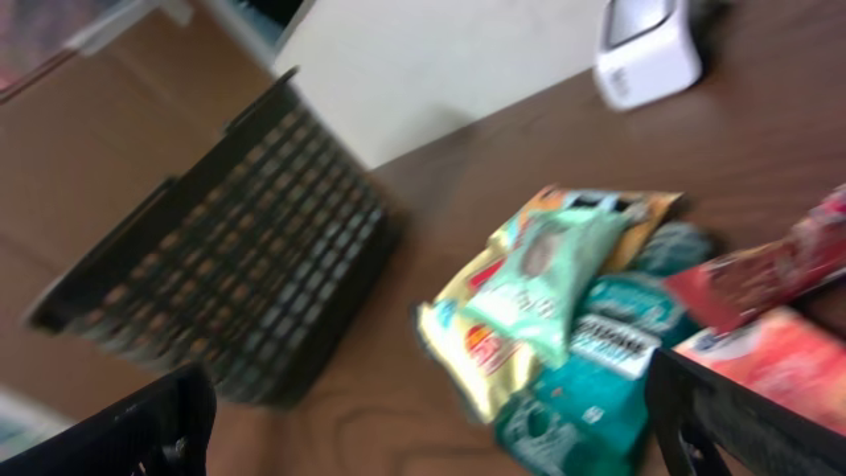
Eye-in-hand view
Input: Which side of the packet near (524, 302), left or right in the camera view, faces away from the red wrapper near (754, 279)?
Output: left
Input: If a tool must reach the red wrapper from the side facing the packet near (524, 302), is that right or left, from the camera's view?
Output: left
